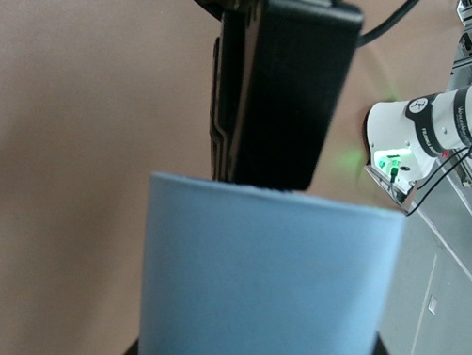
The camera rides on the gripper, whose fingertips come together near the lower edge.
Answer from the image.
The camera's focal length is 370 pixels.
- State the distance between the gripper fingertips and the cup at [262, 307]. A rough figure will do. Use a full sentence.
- From the end effector fingertips to the cup at [262, 307] it is 84 mm.
